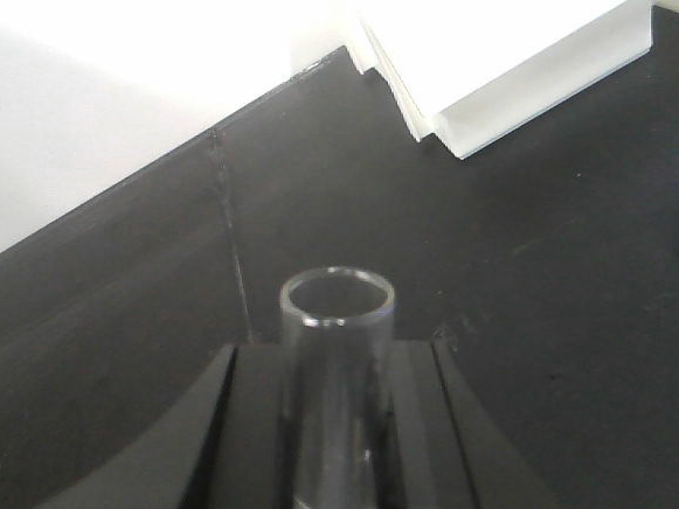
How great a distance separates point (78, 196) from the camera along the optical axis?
58.2 centimetres

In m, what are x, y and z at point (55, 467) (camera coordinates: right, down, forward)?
(-0.170, 0.127, 0.349)

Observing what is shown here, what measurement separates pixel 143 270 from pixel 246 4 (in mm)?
257

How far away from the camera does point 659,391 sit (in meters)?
0.216

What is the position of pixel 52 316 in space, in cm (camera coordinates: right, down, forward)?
(-23.8, 5.2, 47.9)

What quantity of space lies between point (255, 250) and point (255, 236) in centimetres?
1.6

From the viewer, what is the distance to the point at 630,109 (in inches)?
12.70

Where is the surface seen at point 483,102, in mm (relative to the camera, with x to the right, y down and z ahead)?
(79, -84, 315)

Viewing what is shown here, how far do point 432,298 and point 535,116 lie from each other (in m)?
0.136

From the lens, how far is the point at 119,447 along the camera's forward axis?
0.334 metres

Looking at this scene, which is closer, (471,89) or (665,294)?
(665,294)

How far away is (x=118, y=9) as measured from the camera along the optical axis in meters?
0.495

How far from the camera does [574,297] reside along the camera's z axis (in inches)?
10.20

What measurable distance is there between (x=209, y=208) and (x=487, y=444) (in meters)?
0.424

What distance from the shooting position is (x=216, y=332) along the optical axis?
14.31 inches

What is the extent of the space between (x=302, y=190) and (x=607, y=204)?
0.715 ft

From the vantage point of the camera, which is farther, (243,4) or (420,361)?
(243,4)

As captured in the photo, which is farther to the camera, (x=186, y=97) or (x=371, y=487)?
(x=186, y=97)

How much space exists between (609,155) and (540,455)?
6.60 inches

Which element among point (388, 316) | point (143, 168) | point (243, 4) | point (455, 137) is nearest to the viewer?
point (388, 316)

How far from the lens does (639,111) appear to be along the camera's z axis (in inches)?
12.52

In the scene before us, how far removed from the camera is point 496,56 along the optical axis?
0.991ft

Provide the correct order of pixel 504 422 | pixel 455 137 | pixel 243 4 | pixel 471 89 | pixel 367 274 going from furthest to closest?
pixel 243 4
pixel 455 137
pixel 471 89
pixel 504 422
pixel 367 274
